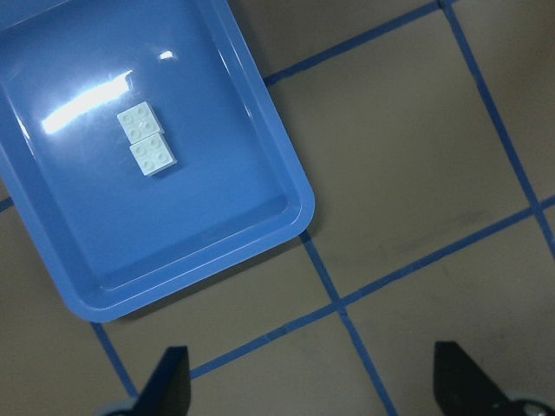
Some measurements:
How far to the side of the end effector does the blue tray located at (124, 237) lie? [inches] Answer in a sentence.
To be in line with the blue tray located at (124, 237), the fingertips should slide 7 inches left.
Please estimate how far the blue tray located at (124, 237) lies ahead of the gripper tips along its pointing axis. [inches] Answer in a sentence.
Counting only the direction the gripper points, the blue tray located at (124, 237) is ahead of the jaw tips by 10 inches.
